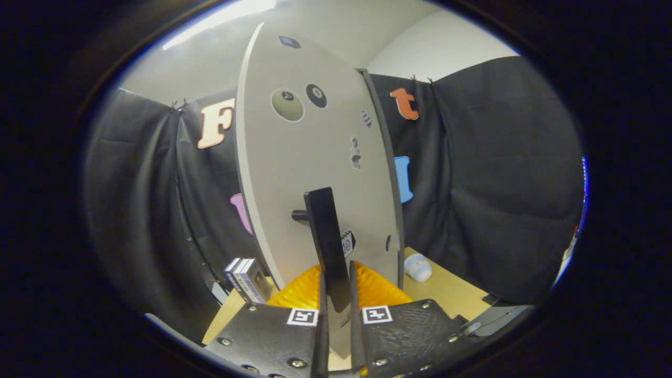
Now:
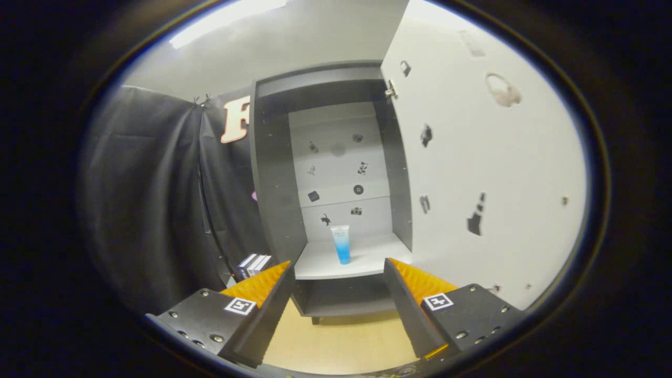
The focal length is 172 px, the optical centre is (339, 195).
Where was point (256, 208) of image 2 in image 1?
[236, 213]
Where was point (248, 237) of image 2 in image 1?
[228, 242]
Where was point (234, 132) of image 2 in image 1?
[212, 137]
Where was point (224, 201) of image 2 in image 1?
[203, 207]
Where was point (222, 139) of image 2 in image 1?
[200, 145]
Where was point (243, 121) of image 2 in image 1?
[221, 125]
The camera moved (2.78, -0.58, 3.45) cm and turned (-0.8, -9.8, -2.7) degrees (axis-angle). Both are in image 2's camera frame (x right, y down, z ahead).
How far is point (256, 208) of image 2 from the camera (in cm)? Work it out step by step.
In image 1: (236, 213)
Lens distortion: too large to triangulate
Estimated depth ≈ 80.4 cm
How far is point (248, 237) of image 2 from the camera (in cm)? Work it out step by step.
In image 1: (228, 242)
Lens distortion: too large to triangulate
Estimated depth ≈ 82.2 cm
